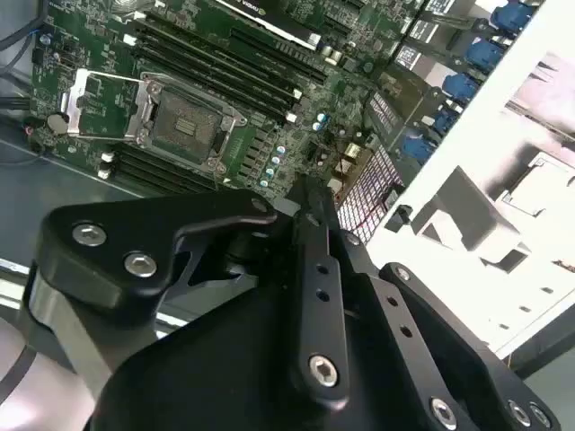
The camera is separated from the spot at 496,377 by 3.3in.
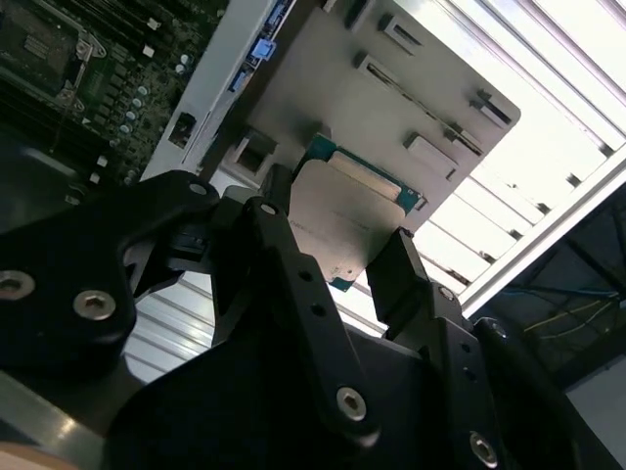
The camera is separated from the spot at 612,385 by 47.5in.
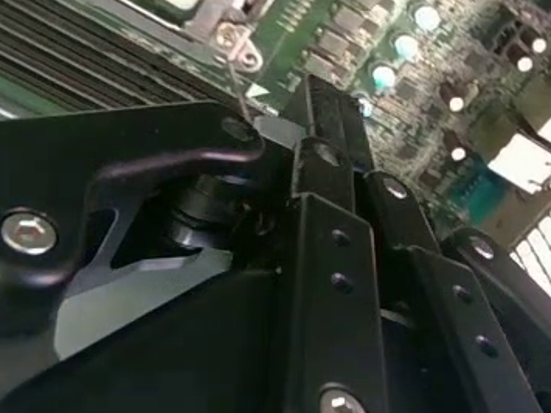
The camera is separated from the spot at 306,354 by 2.7in.
